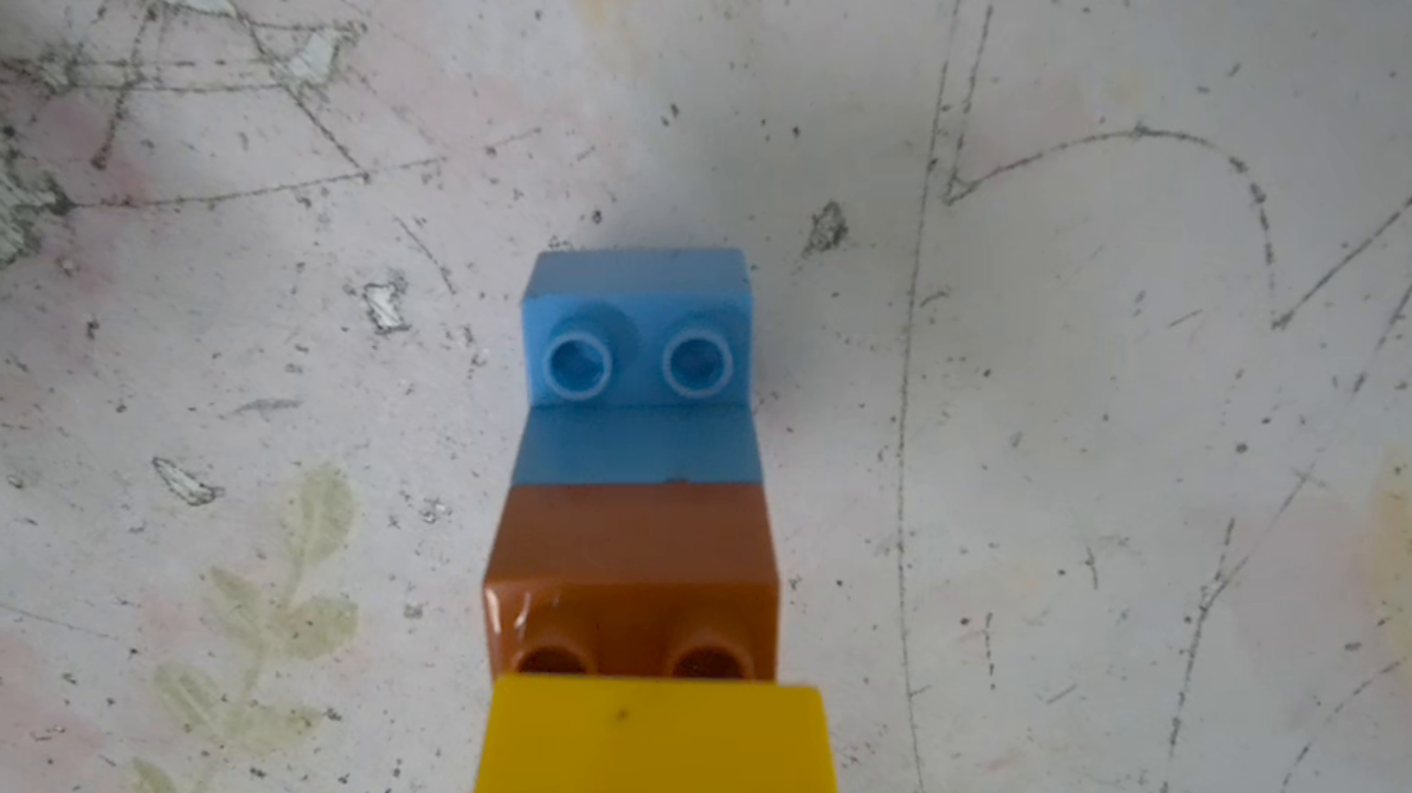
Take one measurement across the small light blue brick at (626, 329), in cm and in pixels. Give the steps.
Actual size ≈ 3.1 cm
Edges: (523, 330), (751, 328)
Size in the image = √((751 − 523)² + (330 − 328)²) = 228 px
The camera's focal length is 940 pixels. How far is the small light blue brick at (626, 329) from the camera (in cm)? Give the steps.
Distance = focal length × actual size / size in the image = 940 × 3.1 / 228 = 12.8 cm
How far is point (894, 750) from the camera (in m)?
0.23
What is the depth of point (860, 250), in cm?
18.2
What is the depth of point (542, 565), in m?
0.10
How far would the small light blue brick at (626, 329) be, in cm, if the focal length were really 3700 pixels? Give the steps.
Distance = focal length × actual size / size in the image = 3700 × 3.1 / 228 = 50.3 cm
